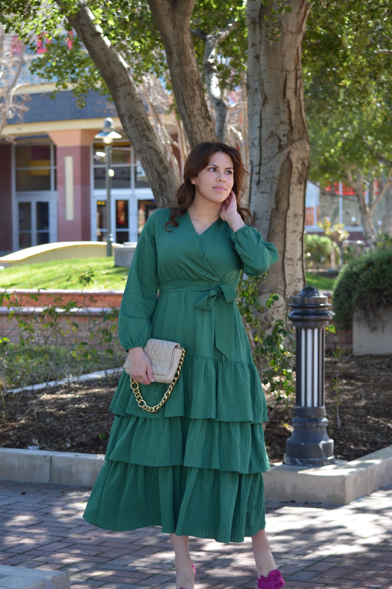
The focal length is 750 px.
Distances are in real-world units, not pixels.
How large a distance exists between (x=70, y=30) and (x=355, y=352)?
5162 mm

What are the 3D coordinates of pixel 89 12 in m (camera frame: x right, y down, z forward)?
(-1.07, -2.82, 7.51)

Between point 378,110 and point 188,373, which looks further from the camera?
point 378,110

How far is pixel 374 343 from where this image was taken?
976cm

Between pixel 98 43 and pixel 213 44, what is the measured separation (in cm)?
189

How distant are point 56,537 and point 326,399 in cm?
314

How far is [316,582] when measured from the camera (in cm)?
350

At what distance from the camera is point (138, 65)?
35.7ft

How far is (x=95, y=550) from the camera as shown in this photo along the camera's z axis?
4.01 meters

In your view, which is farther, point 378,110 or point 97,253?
point 97,253

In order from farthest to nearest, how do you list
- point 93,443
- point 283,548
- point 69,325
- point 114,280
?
point 114,280 → point 69,325 → point 93,443 → point 283,548

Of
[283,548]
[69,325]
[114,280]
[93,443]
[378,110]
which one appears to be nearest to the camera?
[283,548]

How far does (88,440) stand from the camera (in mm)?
5662

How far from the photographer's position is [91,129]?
31.9 m

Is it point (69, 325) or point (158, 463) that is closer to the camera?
point (158, 463)

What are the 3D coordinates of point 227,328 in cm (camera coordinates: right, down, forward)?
(14, 15, 334)

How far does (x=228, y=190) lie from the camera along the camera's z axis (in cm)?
338

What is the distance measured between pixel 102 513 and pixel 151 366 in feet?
2.28

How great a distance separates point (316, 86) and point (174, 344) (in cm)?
946

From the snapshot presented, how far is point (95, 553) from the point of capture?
3.97 metres

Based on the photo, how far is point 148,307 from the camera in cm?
341

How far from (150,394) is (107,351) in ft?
10.8

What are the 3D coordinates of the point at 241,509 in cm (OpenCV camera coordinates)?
(20, 93, 321)
